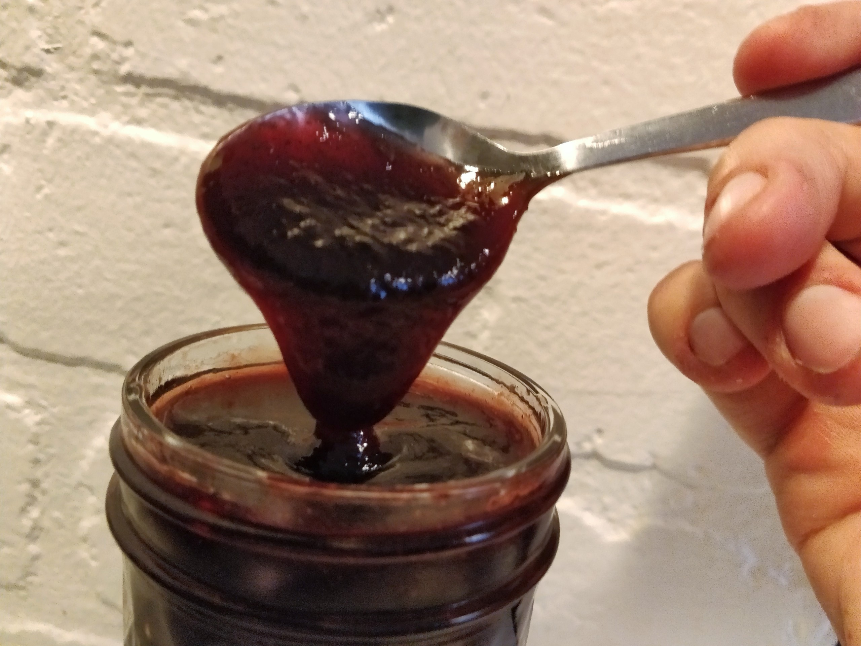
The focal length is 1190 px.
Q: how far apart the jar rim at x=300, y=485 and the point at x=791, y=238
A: 84 mm
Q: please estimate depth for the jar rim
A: 165 mm
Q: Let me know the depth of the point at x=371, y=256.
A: 170 mm
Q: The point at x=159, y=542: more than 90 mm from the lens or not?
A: yes
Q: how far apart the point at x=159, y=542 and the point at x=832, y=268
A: 116 mm
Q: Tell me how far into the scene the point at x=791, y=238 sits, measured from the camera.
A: 183 mm
